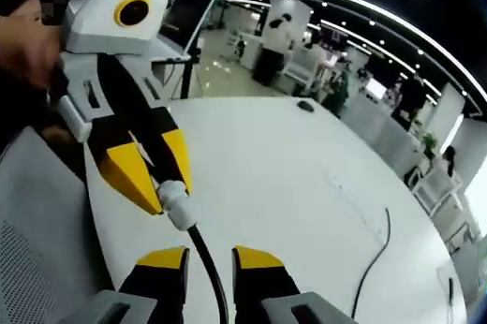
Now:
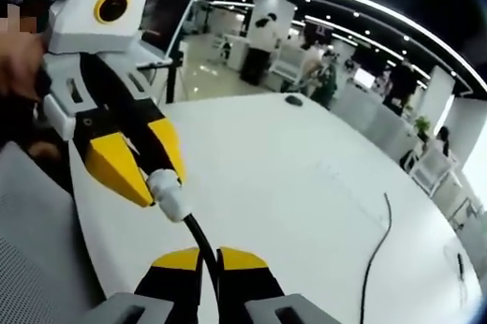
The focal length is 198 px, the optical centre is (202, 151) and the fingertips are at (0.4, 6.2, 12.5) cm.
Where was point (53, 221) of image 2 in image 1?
[64, 207]
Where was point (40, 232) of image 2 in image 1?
[53, 219]
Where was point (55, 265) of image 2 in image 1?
[66, 252]
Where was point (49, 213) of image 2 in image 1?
[60, 199]
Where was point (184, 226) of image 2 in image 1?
[187, 234]
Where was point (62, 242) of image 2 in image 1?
[72, 229]
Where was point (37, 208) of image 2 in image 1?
[51, 194]
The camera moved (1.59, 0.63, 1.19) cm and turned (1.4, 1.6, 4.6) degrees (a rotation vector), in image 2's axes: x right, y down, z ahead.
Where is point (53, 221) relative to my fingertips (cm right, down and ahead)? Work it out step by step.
In image 1: (64, 207)
Lens distortion: too large to triangulate
Depth ≈ 23.2 cm
Right of the camera ≈ -23.3 cm
Down from the camera ≈ 10.9 cm
From the fingertips = (right, down, depth) − fingertips = (-23.3, 10.9, 23.2) − (0.4, 6.2, 12.5) = (-23.7, 4.7, 10.7) cm
Between the fingers? no
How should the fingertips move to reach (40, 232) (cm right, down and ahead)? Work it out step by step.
In image 1: (53, 219)
Lens distortion: too large to triangulate
Depth ≈ 19.2 cm
Right of the camera ≈ -22.9 cm
Down from the camera ≈ 11.4 cm
From the fingertips = (right, down, depth) − fingertips = (-22.9, 11.4, 19.2) − (0.4, 6.2, 12.5) = (-23.3, 5.2, 6.7) cm
Between the fingers? no
